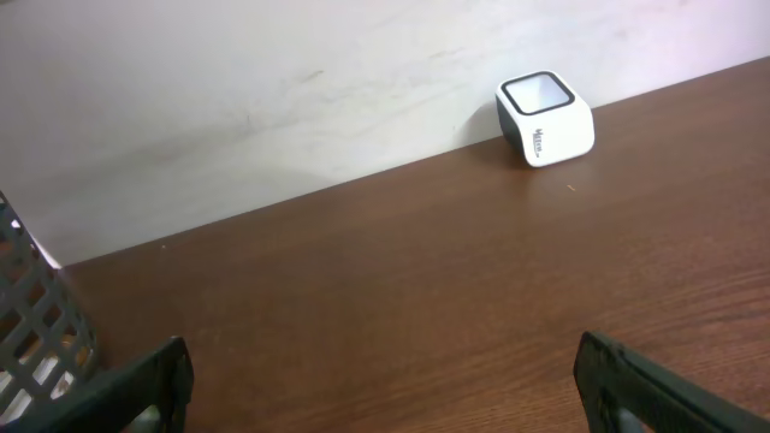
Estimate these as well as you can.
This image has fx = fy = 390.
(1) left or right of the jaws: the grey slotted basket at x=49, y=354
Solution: The answer is left.
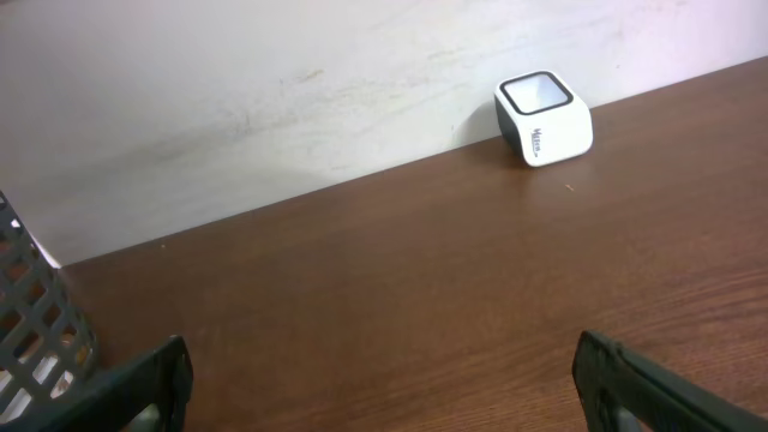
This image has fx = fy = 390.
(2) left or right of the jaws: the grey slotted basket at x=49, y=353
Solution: The answer is left.
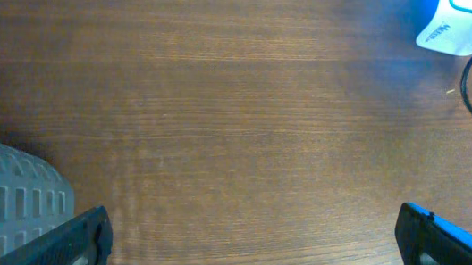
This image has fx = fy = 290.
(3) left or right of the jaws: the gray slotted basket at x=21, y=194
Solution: The answer is left.
